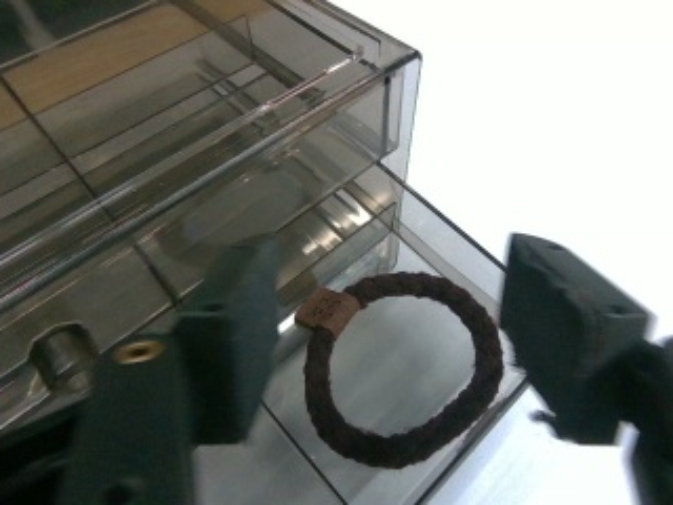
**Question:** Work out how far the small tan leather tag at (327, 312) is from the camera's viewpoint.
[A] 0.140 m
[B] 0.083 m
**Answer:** A

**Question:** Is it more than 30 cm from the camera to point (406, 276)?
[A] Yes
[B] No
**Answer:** B

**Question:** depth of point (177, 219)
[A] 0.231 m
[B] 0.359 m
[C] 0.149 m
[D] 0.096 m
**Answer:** D

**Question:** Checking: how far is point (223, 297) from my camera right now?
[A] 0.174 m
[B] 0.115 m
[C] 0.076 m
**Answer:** C

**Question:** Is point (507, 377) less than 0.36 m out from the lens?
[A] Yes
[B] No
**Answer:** A

